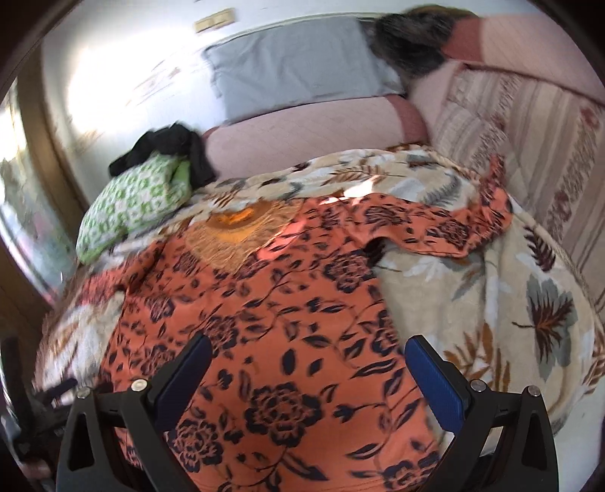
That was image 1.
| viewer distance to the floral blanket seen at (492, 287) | 22.5 centimetres |
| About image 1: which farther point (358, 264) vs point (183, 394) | point (358, 264) |
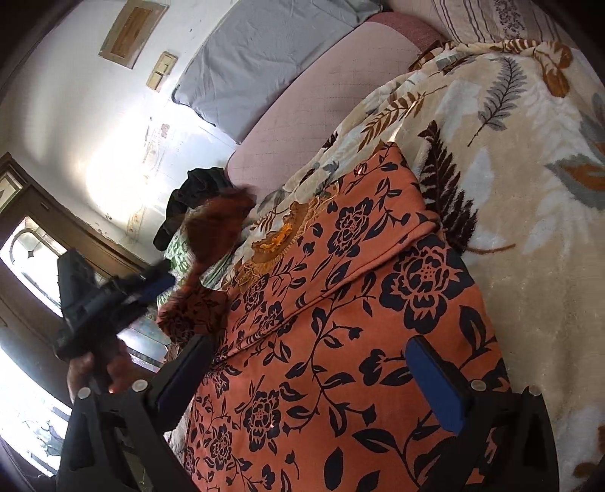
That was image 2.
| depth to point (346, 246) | 24.1 centimetres |
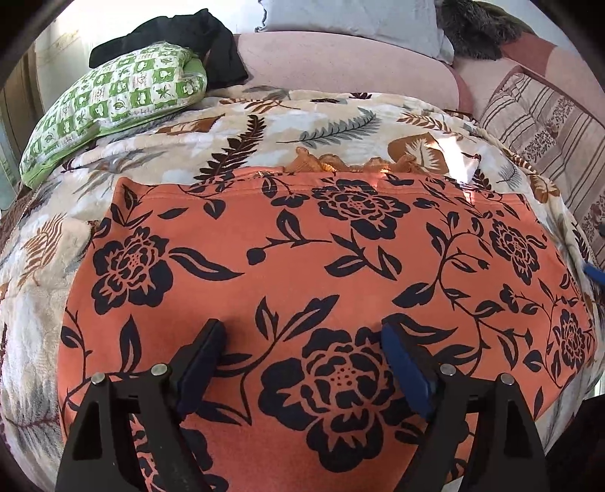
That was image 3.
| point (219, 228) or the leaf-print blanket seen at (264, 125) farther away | the leaf-print blanket seen at (264, 125) |
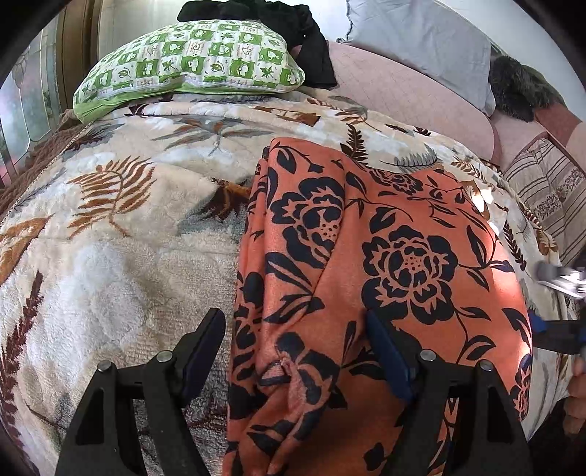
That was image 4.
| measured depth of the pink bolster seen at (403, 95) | 43.7 centimetres |
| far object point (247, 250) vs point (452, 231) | point (452, 231) |
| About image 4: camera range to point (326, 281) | 10.4 centimetres |
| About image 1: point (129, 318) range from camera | 33.6 centimetres |
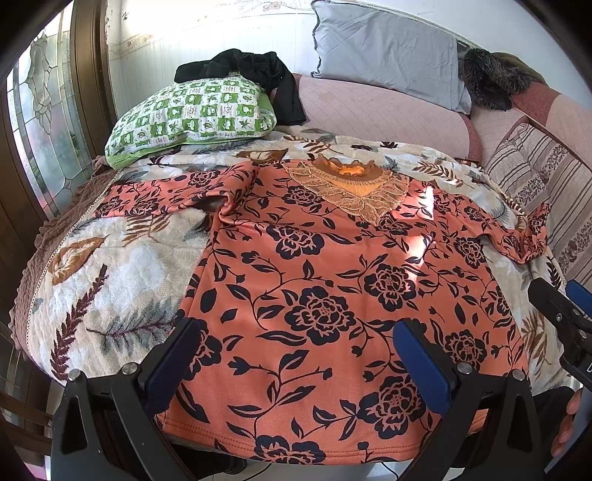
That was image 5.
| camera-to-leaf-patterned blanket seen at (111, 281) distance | 25.3 centimetres |
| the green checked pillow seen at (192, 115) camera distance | 45.3 centimetres |
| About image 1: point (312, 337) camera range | 26.0 centimetres |
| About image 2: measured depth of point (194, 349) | 9.1 centimetres |
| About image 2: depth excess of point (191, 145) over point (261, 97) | 25.0 centimetres |
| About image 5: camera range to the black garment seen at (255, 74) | 53.6 centimetres |
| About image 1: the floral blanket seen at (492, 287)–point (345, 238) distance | 23.3 centimetres |
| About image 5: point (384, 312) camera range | 24.5 centimetres |
